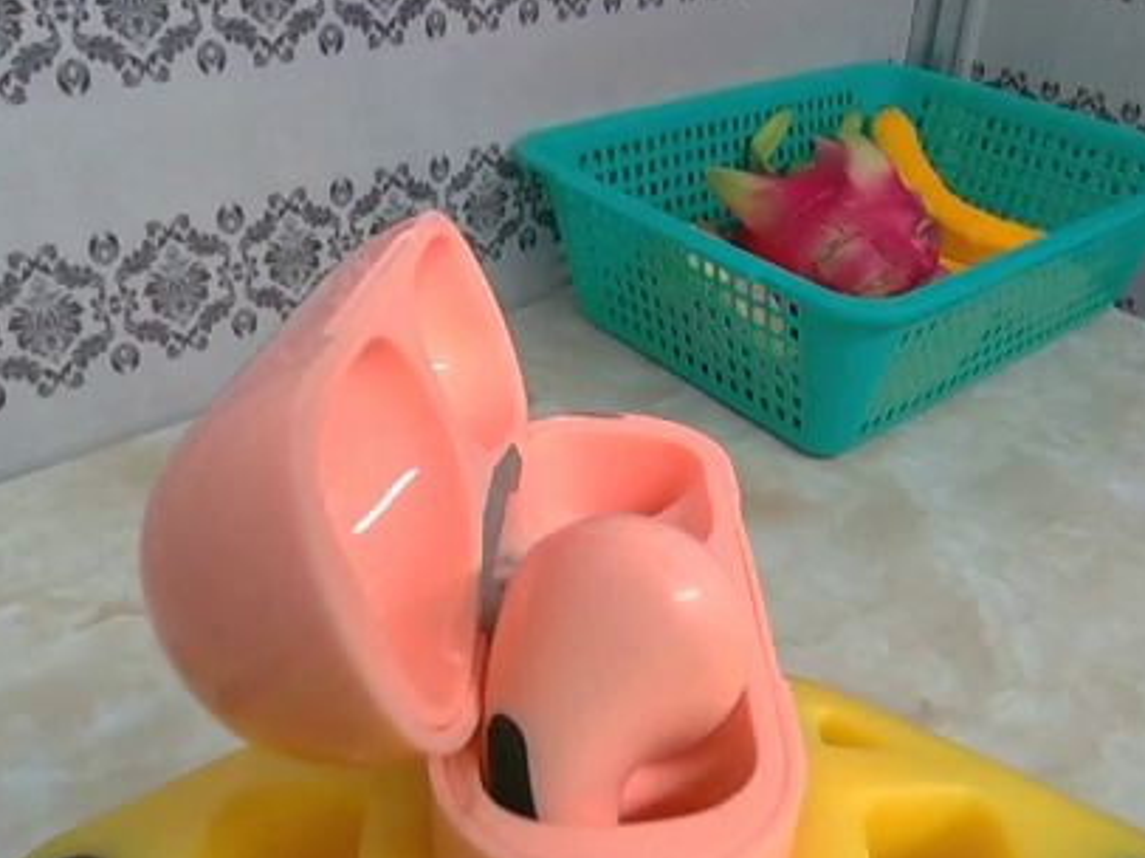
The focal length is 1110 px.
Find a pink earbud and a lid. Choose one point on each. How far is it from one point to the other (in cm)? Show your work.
Pink earbud: at (621, 642), depth ≈ 6.1 cm
Lid: at (314, 529), depth ≈ 5.5 cm
Gap in the image plane ≈ 1.7 cm
Depth gap = 6.1 - 5.5 = 0.6 cm
Straight-line distance = √(gap in the image plane² + depth gap²) = √(1.7² + 0.6²) = 1.8 cm
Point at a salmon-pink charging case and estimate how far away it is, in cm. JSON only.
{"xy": [376, 464], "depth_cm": 7.2}
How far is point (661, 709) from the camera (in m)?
0.061
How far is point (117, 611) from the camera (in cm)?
43.1
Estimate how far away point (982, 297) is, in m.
0.525
